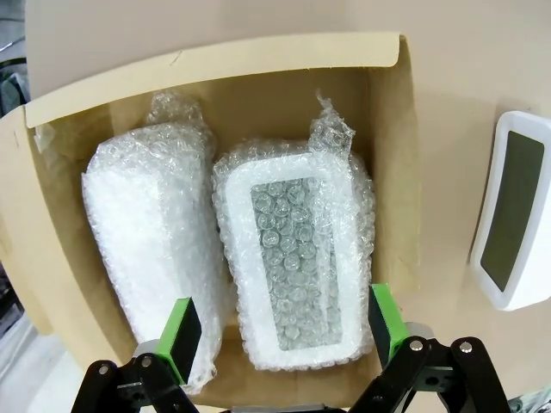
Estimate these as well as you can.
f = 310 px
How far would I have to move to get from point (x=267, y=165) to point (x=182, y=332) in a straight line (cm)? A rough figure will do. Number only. 9
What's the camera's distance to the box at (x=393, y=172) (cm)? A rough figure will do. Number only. 15
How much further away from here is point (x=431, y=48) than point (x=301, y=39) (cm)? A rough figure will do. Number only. 7
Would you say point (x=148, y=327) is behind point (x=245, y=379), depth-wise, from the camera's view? No.
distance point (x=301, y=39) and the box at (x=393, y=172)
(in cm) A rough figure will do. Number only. 8
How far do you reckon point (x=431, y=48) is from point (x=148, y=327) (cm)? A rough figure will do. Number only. 26
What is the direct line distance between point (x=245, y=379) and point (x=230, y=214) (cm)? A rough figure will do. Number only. 15
